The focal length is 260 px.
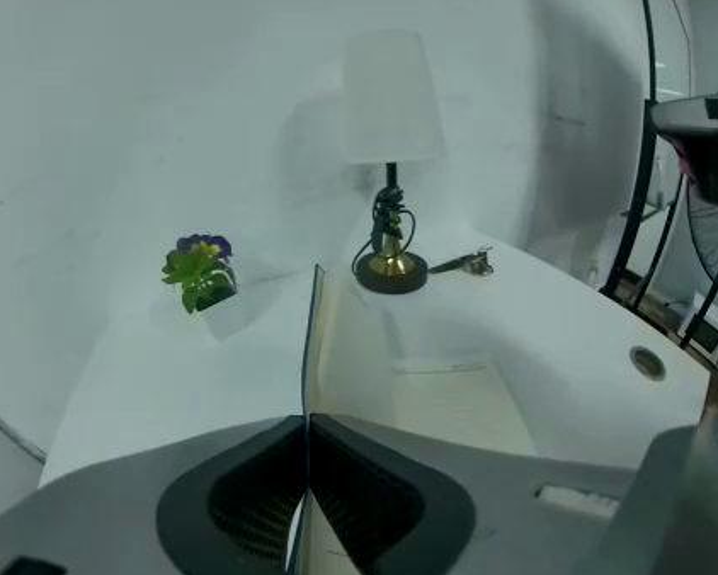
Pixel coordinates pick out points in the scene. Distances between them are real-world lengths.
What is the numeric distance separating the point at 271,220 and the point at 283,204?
0.119 feet

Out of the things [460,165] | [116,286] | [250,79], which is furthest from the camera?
[460,165]

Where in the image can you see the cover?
[312,342]

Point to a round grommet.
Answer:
(645, 359)

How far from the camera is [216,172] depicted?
36.4 centimetres

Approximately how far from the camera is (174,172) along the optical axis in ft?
1.086

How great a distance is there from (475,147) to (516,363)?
0.513m

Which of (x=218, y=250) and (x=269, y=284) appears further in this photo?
(x=269, y=284)

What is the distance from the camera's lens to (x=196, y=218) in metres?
0.382

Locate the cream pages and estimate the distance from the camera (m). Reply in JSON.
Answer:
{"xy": [446, 397], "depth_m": 0.279}

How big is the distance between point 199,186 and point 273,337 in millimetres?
284

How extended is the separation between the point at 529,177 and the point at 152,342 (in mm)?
1041

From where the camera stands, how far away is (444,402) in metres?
0.274

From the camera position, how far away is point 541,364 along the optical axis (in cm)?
30.4

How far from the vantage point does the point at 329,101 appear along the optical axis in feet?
1.269

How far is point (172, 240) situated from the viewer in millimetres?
378

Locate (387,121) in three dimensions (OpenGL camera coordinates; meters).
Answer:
(0.043, 0.214, -0.301)

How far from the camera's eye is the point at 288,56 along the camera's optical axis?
324 mm

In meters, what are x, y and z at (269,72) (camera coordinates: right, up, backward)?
(-0.131, 0.354, -0.325)

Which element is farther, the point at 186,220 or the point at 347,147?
the point at 186,220
